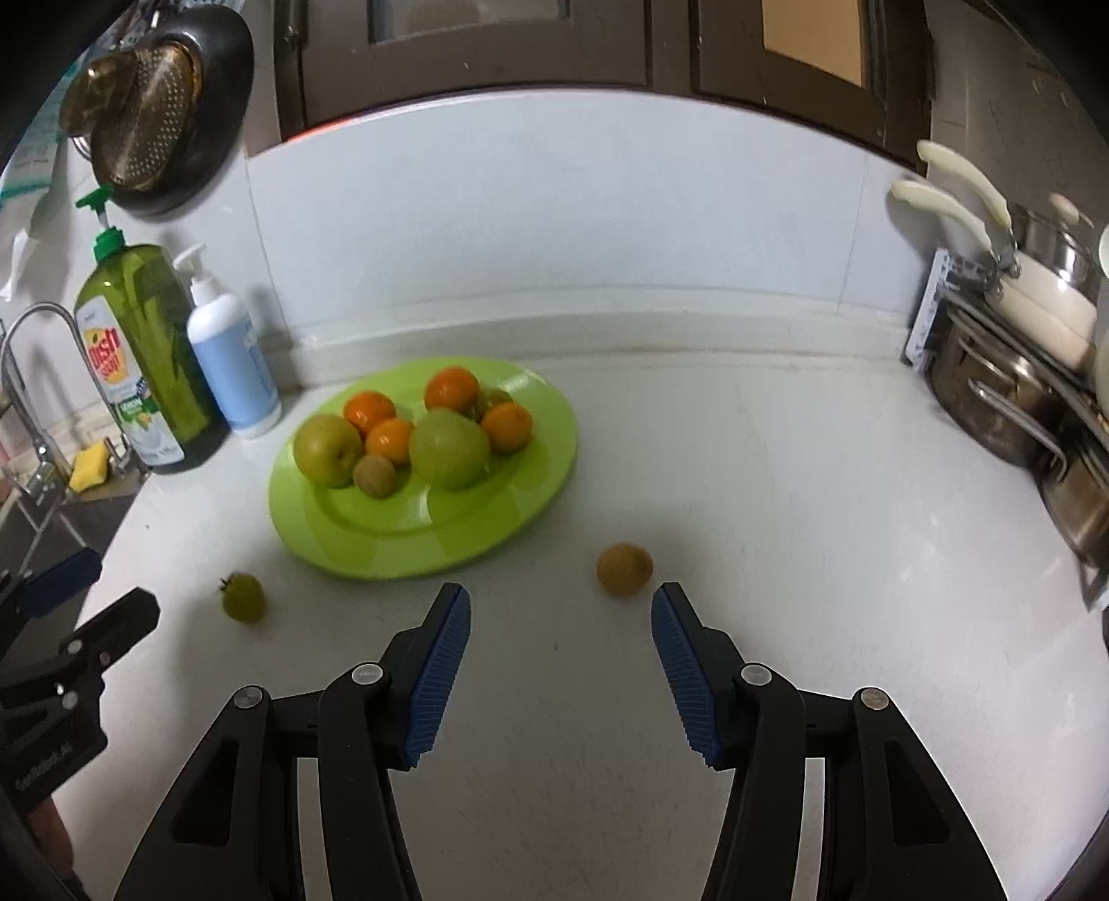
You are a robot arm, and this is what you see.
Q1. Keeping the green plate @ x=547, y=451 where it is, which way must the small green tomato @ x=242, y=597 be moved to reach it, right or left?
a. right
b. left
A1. a.

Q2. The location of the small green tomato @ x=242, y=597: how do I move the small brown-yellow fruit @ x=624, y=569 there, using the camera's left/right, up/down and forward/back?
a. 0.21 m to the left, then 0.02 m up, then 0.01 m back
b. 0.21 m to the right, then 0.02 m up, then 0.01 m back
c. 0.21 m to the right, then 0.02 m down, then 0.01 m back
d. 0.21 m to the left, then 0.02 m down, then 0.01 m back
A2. d.

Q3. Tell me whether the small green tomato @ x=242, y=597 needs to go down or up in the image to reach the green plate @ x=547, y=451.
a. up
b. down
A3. a.

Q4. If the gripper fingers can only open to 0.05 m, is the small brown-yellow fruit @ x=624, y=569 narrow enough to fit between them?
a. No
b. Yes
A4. b.

